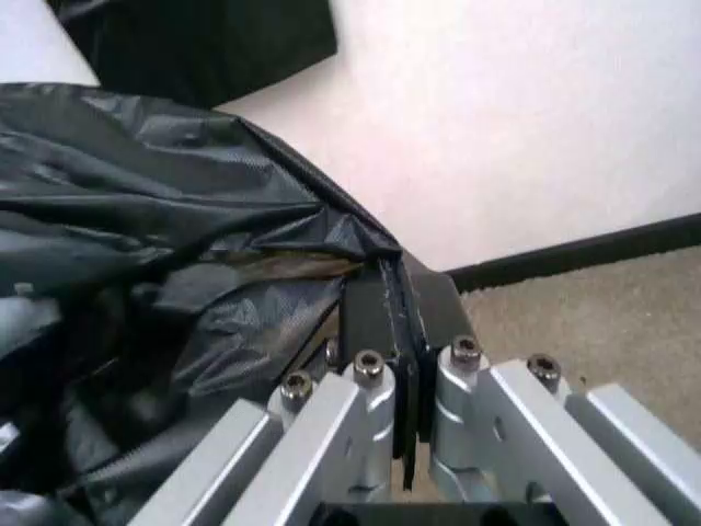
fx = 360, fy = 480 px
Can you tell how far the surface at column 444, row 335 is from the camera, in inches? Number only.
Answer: 3.8
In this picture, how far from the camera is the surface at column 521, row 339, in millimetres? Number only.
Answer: 603
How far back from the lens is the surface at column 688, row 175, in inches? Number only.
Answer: 20.1
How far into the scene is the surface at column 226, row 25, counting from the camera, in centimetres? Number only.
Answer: 39.9
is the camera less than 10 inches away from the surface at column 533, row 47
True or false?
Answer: false
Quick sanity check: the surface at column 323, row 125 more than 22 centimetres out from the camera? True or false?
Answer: true
